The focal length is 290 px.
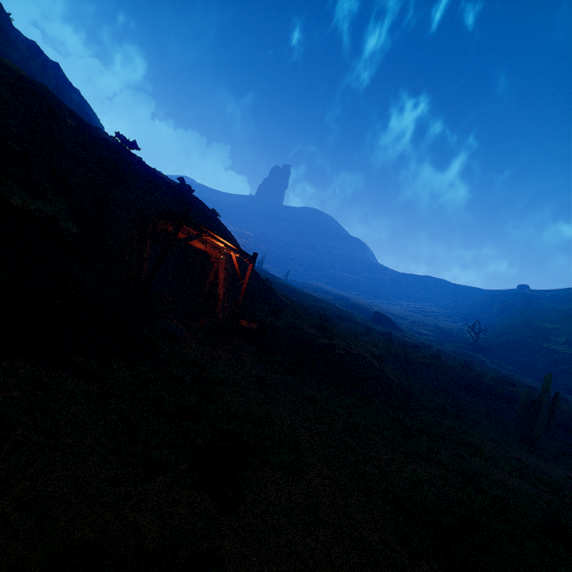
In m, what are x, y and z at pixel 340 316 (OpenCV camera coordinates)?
(7.52, 4.29, 39.75)

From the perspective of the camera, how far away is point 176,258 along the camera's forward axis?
18.5 m

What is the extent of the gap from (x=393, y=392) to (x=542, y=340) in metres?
56.0

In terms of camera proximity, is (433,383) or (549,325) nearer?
(433,383)

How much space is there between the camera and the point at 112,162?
12.7m

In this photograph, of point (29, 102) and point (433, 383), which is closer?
point (29, 102)

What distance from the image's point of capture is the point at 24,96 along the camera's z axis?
36.6 ft

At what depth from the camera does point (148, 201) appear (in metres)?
13.0

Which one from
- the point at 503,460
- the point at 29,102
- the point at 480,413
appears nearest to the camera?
the point at 503,460

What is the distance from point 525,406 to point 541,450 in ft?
7.18

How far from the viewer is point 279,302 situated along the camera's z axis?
20984 mm

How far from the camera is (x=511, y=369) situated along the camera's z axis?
151 ft

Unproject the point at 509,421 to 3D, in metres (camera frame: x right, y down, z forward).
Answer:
(16.05, 9.71, 20.50)

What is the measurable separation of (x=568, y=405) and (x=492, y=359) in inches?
1054

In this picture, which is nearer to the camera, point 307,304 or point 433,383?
point 433,383

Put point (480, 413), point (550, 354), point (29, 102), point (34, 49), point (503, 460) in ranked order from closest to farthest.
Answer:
1. point (503, 460)
2. point (29, 102)
3. point (480, 413)
4. point (34, 49)
5. point (550, 354)

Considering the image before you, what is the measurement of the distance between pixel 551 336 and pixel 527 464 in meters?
59.8

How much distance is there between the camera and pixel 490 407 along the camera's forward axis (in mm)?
21594

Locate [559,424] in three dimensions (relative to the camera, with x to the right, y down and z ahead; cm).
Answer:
(1959, 997, 2052)

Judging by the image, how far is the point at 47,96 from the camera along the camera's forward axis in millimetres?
12281

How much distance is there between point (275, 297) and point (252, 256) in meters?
6.50

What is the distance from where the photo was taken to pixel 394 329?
5678 cm

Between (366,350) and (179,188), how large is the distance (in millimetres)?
16352
